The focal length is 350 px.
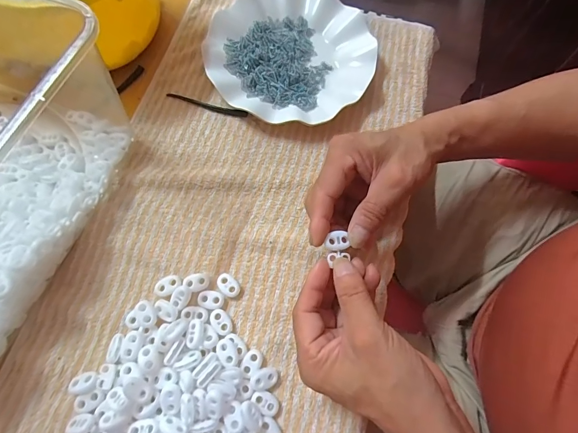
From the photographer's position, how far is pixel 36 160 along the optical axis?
335mm

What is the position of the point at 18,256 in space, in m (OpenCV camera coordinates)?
(-0.204, 0.029, 0.268)

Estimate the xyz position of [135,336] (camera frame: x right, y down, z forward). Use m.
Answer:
(-0.124, 0.096, 0.288)

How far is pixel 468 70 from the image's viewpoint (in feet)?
3.549

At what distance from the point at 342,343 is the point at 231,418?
10.6cm

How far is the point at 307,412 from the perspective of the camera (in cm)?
28.3

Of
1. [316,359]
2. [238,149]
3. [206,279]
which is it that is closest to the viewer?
[316,359]

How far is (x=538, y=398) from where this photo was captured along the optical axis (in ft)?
0.818

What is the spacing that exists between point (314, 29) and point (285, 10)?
41 millimetres

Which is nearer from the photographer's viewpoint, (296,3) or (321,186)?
(321,186)

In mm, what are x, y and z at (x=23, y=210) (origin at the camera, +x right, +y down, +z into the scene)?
(-227, -6, 302)

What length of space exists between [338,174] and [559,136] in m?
0.215

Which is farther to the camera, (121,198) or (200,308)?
(121,198)

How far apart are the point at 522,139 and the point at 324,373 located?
0.267m

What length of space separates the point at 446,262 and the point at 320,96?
241 mm

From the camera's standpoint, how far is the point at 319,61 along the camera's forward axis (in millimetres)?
381

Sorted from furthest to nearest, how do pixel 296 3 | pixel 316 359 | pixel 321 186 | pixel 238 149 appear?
pixel 296 3, pixel 238 149, pixel 321 186, pixel 316 359

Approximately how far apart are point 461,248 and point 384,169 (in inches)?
7.68

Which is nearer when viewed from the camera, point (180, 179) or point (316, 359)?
point (316, 359)

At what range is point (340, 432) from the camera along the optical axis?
0.914 ft

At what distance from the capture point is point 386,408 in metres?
0.214

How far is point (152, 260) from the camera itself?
1.036 ft

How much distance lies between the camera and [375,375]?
218 millimetres
